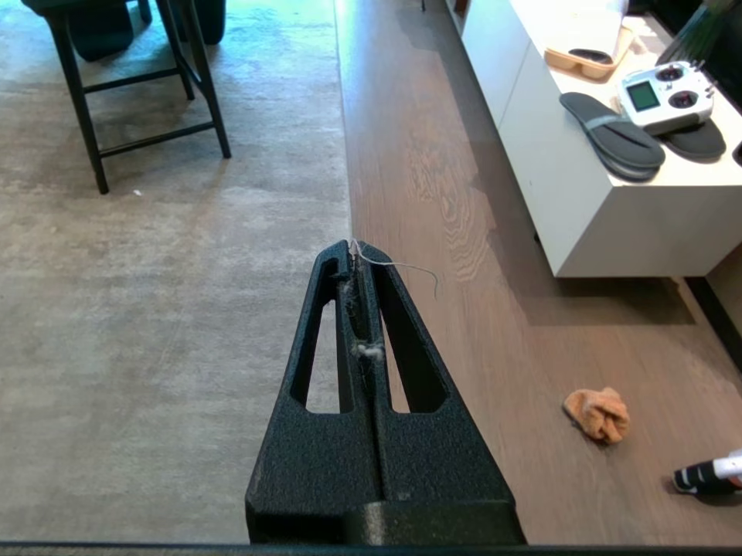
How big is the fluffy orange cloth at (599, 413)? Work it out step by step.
Physical size: about 10.6 cm
Edges: (582, 429), (619, 395)
Size in the image = sqrt((619 - 582)^2 + (429 - 395)^2) = 50 px
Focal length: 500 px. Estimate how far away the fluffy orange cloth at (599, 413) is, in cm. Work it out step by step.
Distance = focal length * physical size / size in the image = 500 * 10.6 / 50 = 106.0 cm
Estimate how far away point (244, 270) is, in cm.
135.3
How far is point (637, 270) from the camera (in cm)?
119.0
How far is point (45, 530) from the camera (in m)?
0.965
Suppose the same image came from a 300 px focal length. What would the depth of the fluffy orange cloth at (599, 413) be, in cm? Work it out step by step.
Distance = focal length * physical size / size in the image = 300 * 10.6 / 50 = 63.6 cm
